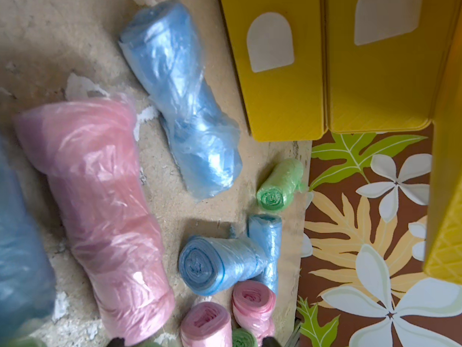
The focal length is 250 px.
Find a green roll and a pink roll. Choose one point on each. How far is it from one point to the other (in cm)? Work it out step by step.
Green roll: at (284, 182), depth: about 30.6 cm
Pink roll: at (76, 137), depth: about 8.5 cm
Gap in the image plane: about 14.9 cm
Depth gap = 30.6 - 8.5 = 22.1 cm
Straight-line distance = sqrt(gap in the image plane^2 + depth gap^2) = sqrt(14.9^2 + 22.1^2) = 26.7 cm
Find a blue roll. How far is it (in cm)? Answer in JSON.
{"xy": [217, 263], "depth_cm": 17.1}
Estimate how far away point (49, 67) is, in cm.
10.3
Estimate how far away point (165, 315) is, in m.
0.129
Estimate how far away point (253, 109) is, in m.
0.249
